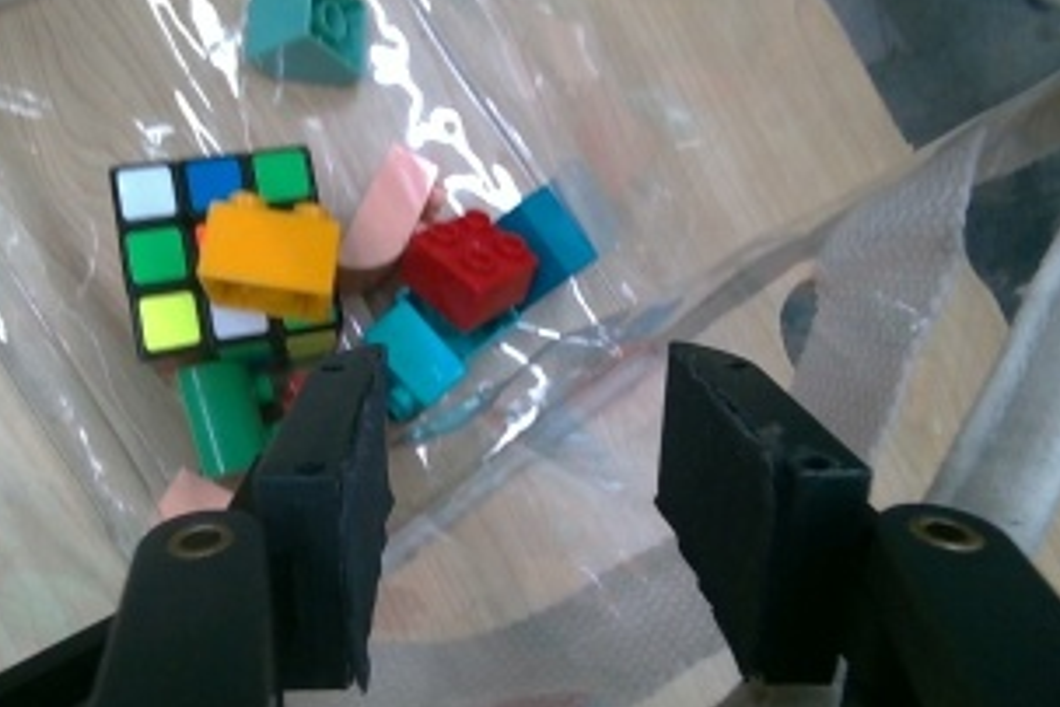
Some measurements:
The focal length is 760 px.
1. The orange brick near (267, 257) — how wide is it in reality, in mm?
33 mm, roughly.
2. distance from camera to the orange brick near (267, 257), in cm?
Approximately 18.2 cm.
